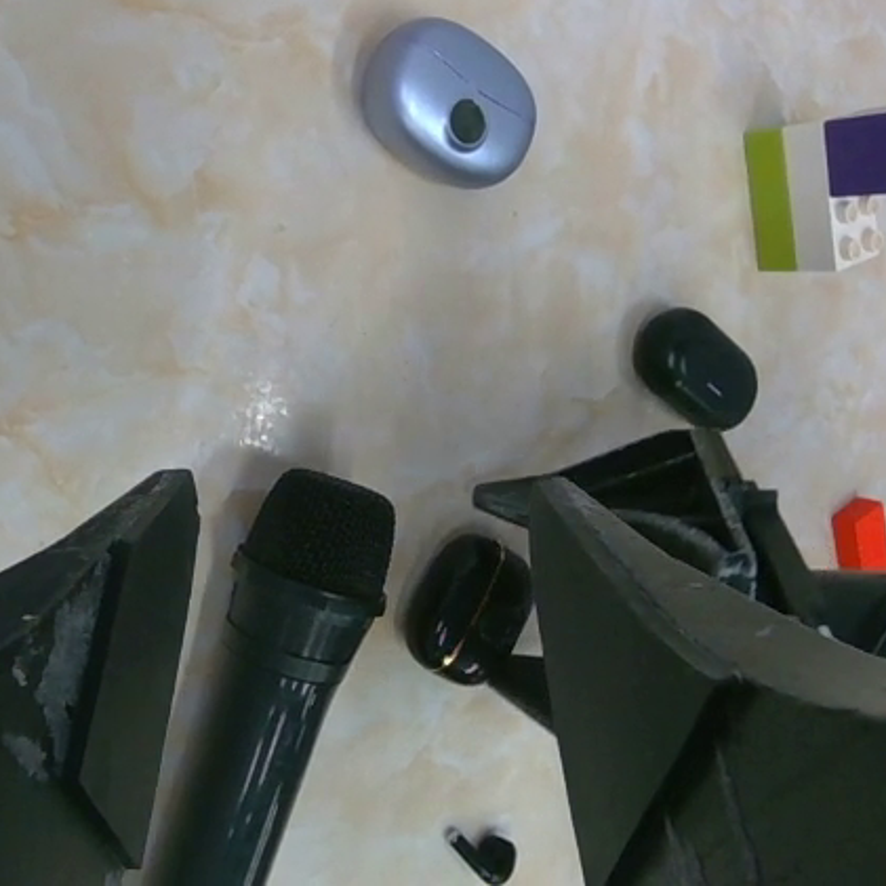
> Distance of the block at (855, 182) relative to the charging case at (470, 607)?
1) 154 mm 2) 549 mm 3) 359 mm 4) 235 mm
4)
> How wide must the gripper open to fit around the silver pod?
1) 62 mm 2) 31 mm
1)
